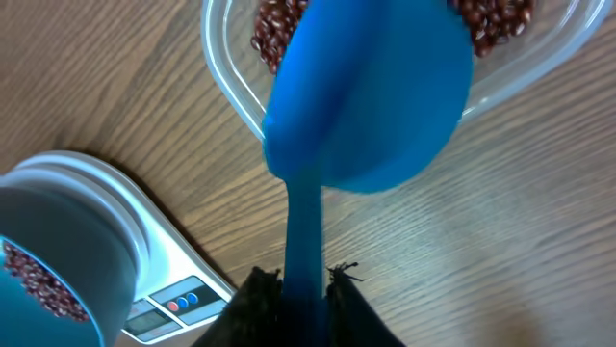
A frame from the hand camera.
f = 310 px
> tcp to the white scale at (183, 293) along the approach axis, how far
Around 6 in to go.
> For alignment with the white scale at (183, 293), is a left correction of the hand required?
yes
